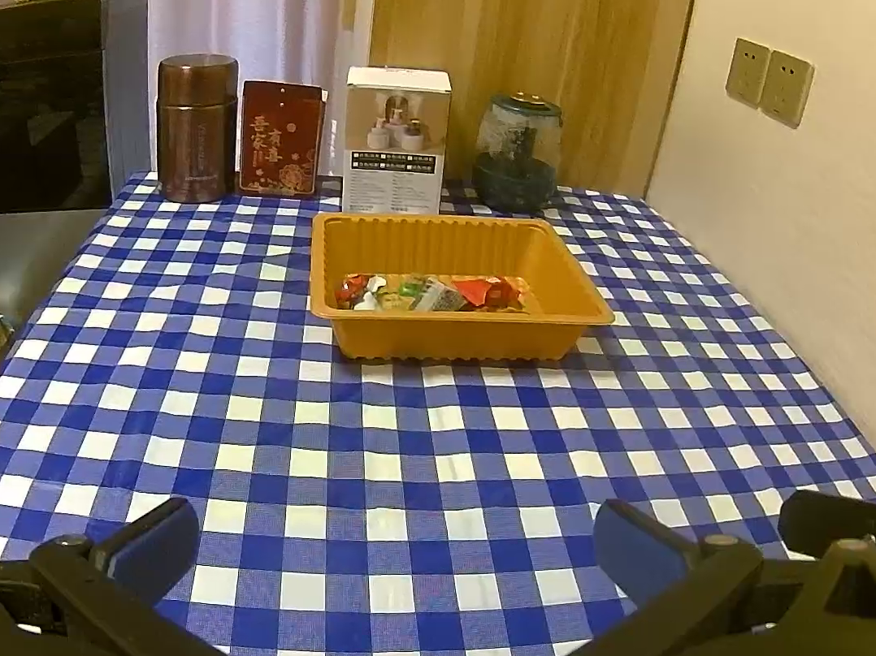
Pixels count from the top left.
width of the orange tray at <570, 269>, in mm? Roughly is fine. Digits only.
=> 278
Depth to the snacks at <431, 291>, please. In mm, please. Roughly is fine. Digits only.
=> 622
What's the spatial distance between the orange tray at <570, 269> and the snacks at <431, 291>, in mm? Roughly is fine. Digits only.
=> 149
For this photo, is the orange tray at <570, 269> or the checked cloth at <414, 428> closer to the camera?
=> checked cloth
